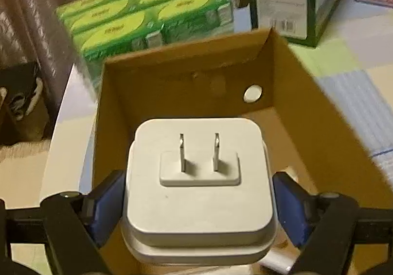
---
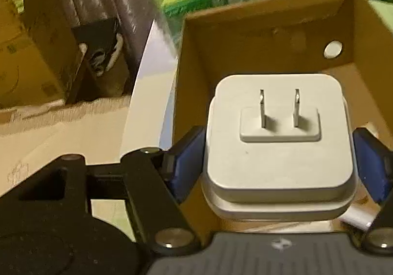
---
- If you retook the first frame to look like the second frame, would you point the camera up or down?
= down
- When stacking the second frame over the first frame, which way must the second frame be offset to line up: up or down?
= down
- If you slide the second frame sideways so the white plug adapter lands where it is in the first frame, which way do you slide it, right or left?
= left
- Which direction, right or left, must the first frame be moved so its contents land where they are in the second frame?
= right
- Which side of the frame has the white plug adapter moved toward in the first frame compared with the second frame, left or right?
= left
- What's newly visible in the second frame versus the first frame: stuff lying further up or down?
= down
